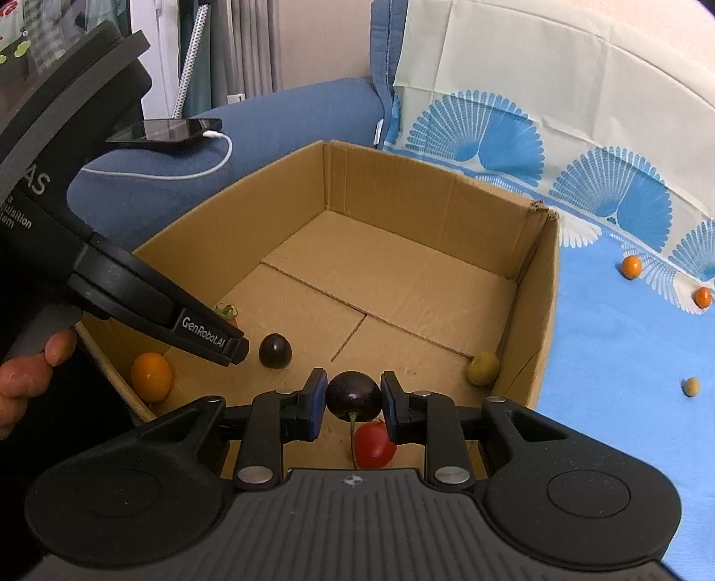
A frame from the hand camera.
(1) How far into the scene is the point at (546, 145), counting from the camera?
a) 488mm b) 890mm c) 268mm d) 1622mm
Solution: a) 488mm
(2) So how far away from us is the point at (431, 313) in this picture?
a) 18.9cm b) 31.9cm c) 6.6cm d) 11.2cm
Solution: b) 31.9cm
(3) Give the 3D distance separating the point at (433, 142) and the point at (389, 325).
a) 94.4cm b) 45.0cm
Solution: b) 45.0cm
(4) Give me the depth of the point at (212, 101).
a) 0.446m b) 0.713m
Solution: b) 0.713m
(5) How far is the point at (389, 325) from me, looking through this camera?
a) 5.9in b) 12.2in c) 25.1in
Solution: b) 12.2in
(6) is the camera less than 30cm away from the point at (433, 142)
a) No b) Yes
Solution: a) No
